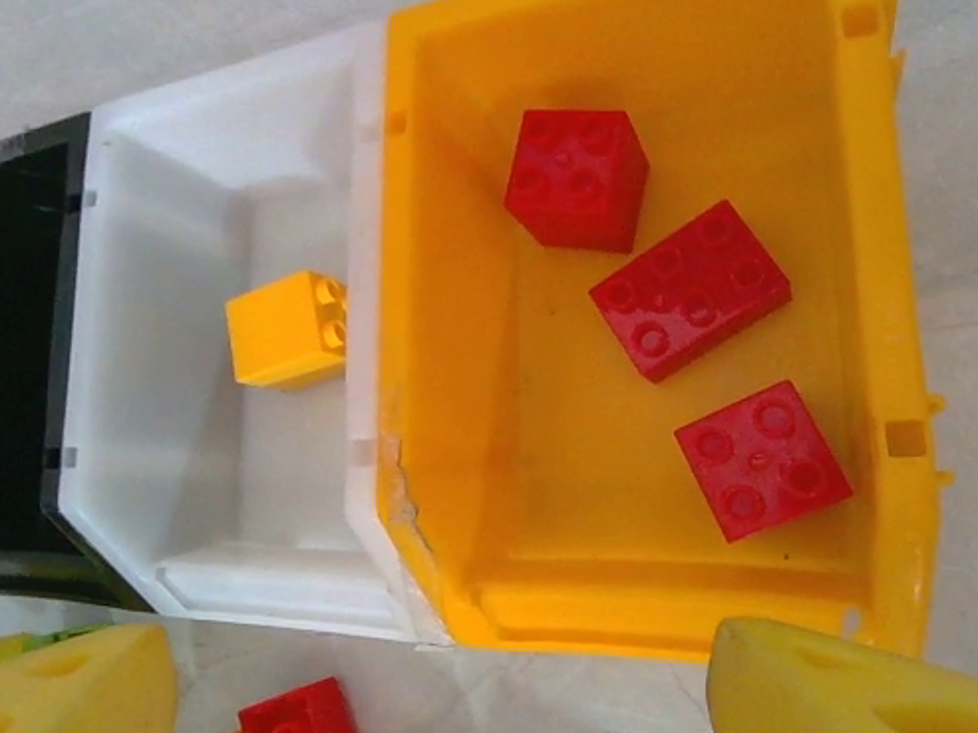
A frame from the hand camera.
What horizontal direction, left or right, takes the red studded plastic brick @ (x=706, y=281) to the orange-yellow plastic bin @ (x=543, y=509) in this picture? left
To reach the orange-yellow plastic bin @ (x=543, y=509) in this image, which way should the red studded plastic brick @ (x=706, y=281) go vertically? down
